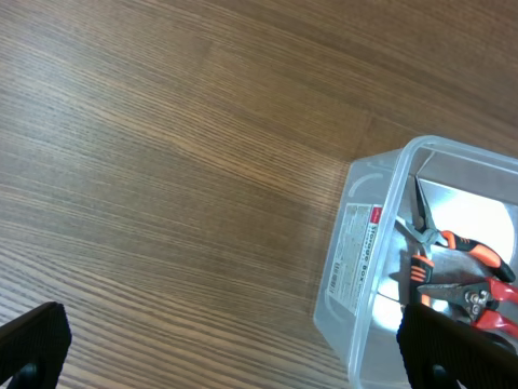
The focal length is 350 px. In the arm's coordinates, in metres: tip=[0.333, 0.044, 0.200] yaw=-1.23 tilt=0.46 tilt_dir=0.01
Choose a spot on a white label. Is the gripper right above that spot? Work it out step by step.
White label: at (355, 238)
Where the gripper would land: (196, 228)
Offset right in the image ≈ 0.121 m
Offset up in the image ≈ -0.003 m
Image right, in the arm's axes = (cos(yaw), sin(yaw)) = (cos(-1.23), sin(-1.23)) = (0.334, -0.942)
Image up, in the arm's axes = (-sin(yaw), cos(yaw)) = (0.942, 0.334)
Move = offset right * image right + offset up * image up = 0.121 * (0.334, -0.942) + (-0.003) * (0.942, 0.334) = (0.038, -0.115) m
Goal = tip + move = (0.333, 0.044) + (0.038, -0.115) = (0.371, -0.071) m
Length of the move = sqrt(0.038^2 + (-0.115)^2) = 0.121 m
Lined up (within 0.02 m)? 0.121 >= 0.02, so no
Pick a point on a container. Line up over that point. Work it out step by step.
Container: at (506, 201)
Where the gripper would land: (196, 228)
Offset right in the image ≈ 0.319 m
Offset up in the image ≈ 0.025 m
Image right, in the arm's axes = (cos(yaw), sin(yaw)) = (cos(-1.23), sin(-1.23)) = (0.334, -0.942)
Image up, in the arm's axes = (-sin(yaw), cos(yaw)) = (0.942, 0.334)
Move = offset right * image right + offset up * image up = 0.319 * (0.334, -0.942) + 0.025 * (0.942, 0.334) = (0.130, -0.292) m
Goal = tip + move = (0.333, 0.044) + (0.130, -0.292) = (0.463, -0.248) m
Length of the move = sqrt(0.130^2 + (-0.292)^2) = 0.320 m
Already lined up (within 0.02 m)? 0.320 >= 0.02, so no
